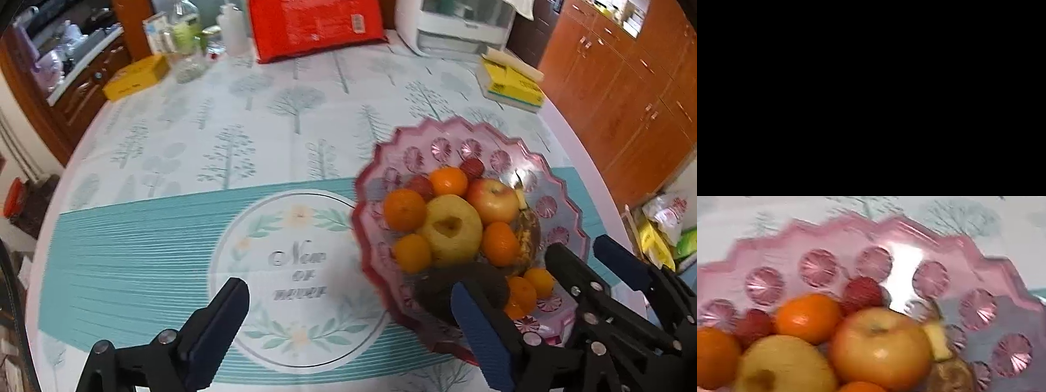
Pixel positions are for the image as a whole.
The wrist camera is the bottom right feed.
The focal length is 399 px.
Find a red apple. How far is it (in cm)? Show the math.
Pixel: (882, 351)
Endpoints: (833, 337), (932, 363)
Span in the image = √((932 - 833)² + (363 - 337)²) = 102 px
Physical span ≈ 6.3 cm
Depth = focal length × physical span / span in the image = 399 × 6.3 / 102 = 24.6 cm
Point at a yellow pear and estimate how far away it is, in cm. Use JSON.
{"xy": [787, 389], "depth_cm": 21.3}
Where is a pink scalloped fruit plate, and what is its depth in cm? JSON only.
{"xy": [1031, 325], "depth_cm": 24.1}
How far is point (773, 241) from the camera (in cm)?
29.2
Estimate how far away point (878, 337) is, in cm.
23.8
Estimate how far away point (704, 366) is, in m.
0.226
